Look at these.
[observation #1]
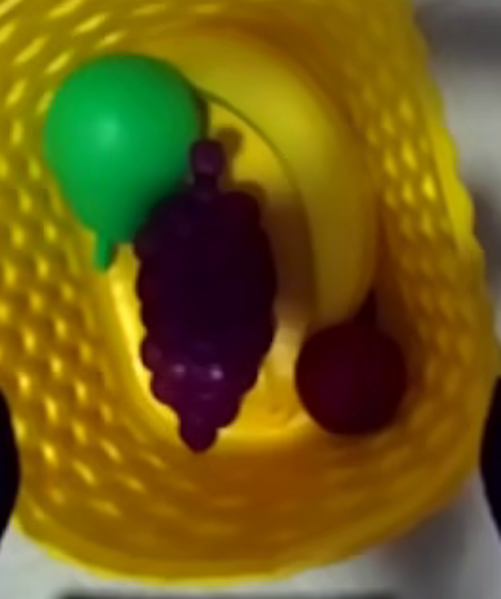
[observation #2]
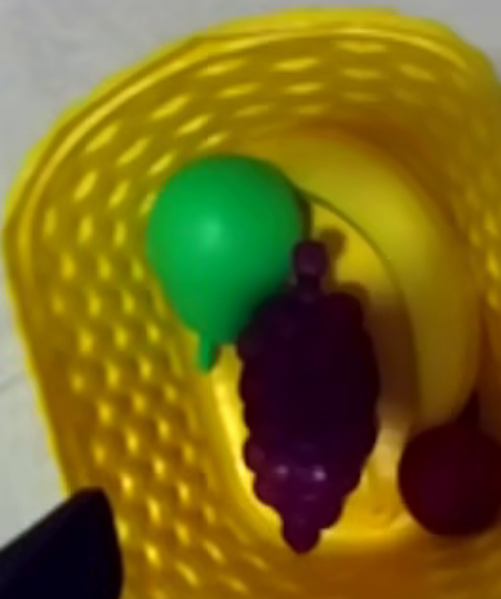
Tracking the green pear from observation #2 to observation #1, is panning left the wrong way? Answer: no
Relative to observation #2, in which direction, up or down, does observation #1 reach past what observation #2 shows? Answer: down
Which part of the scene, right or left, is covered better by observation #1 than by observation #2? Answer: right
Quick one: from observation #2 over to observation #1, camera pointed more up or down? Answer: down
